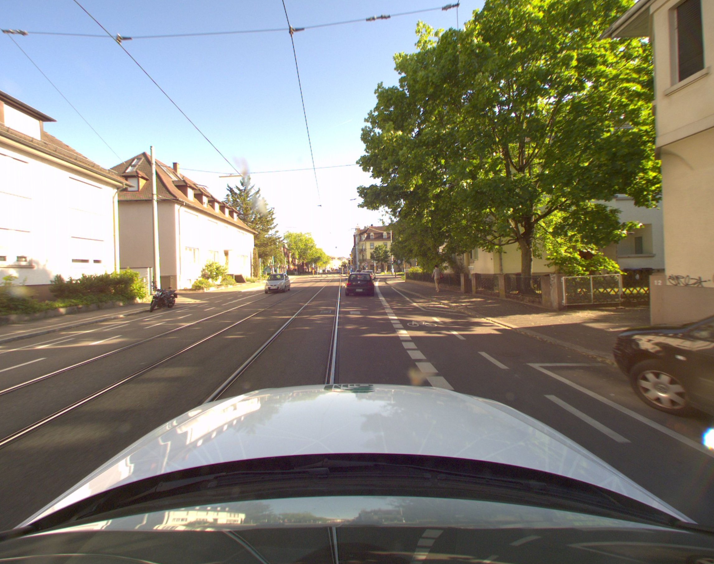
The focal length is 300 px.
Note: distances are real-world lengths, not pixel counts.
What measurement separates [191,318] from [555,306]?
12.5 metres

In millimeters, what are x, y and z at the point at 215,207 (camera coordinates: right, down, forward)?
(-16468, -8556, 34024)

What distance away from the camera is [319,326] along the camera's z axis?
8.30 meters

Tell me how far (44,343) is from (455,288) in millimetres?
18297

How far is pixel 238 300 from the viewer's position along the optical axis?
57.1 ft

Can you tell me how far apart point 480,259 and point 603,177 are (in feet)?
43.5

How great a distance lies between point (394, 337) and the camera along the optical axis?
6867 mm

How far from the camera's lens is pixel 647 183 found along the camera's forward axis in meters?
8.16

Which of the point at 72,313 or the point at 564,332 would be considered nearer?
the point at 564,332

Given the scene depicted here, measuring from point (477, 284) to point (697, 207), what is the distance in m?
10.1

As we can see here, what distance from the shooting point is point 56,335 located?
8.58m

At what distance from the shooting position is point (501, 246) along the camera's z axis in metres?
15.1

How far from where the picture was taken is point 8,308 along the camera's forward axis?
1019 cm

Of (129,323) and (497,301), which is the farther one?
(497,301)

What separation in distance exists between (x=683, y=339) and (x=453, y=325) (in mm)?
5463

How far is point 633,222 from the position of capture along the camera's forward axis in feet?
25.5

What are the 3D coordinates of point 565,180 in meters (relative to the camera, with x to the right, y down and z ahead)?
(5.25, -2.52, 7.75)

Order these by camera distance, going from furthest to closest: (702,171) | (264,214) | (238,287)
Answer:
(264,214) > (238,287) > (702,171)

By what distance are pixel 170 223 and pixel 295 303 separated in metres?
16.5

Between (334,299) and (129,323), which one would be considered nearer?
(129,323)

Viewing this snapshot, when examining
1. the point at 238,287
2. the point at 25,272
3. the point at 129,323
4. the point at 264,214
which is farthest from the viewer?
the point at 264,214

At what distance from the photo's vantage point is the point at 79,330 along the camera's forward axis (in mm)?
9267

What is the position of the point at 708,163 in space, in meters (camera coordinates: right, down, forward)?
(6.62, -2.22, 5.91)
